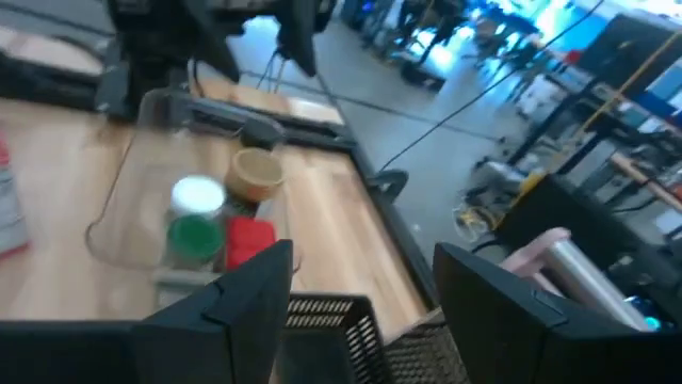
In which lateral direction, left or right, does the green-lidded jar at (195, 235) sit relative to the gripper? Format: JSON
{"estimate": "left"}
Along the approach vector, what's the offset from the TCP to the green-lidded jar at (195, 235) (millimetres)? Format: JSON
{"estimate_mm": 157}
